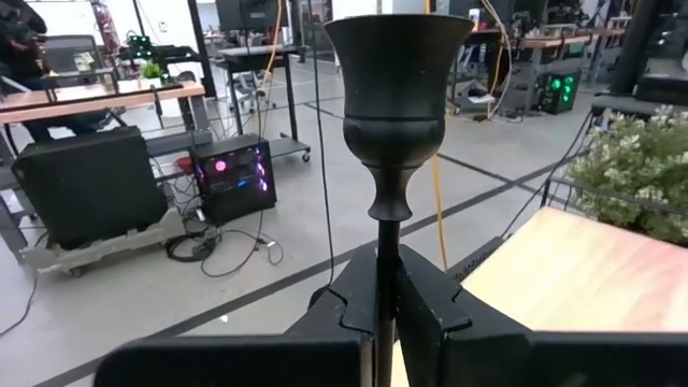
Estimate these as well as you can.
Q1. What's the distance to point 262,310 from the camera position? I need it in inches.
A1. Its depth is about 63.9 in.

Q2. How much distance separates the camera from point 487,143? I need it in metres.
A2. About 3.580 m.

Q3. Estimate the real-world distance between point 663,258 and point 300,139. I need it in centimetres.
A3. roughly 358.0 cm

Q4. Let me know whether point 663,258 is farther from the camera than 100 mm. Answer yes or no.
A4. Yes

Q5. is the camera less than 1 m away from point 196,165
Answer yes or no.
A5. No

